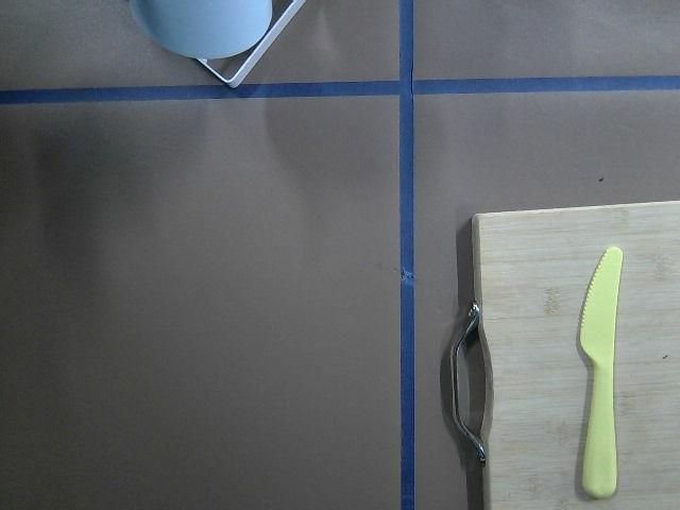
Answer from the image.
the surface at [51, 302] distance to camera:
34.4 centimetres.
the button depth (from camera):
Button not found.
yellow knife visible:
Yep.
